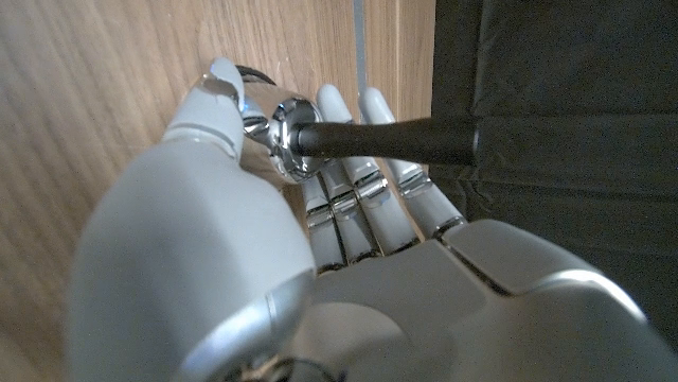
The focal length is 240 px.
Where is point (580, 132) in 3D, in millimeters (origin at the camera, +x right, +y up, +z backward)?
(362, 88, -347)

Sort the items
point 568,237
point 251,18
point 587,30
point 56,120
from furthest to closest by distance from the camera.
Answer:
point 568,237 → point 587,30 → point 251,18 → point 56,120

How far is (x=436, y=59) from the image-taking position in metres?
0.432

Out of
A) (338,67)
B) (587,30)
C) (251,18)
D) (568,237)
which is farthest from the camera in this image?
(568,237)

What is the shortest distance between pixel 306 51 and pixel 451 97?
0.359 m

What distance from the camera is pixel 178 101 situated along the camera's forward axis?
11.4 cm

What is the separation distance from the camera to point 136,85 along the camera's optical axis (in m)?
0.101

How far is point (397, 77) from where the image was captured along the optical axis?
0.999 ft

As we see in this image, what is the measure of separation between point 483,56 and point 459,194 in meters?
0.228

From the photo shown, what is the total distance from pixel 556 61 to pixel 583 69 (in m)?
0.033

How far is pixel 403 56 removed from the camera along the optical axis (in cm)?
30.8

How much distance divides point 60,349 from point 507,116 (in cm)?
53.0

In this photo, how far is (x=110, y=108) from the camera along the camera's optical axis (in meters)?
0.096

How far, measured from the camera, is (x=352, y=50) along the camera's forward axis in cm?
22.1

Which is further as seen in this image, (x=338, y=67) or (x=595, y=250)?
(x=595, y=250)

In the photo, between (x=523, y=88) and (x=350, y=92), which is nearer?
(x=350, y=92)

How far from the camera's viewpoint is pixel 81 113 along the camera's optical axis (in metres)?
0.090

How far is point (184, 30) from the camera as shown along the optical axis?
0.370 ft

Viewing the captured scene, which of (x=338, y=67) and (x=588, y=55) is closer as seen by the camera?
(x=338, y=67)

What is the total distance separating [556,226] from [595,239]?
0.159 feet

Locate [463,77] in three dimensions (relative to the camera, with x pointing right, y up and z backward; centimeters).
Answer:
(22.8, 19.3, -41.5)

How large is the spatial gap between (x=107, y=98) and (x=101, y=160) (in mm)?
23

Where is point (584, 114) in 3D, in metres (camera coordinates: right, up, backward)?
(0.360, 0.110, -0.339)
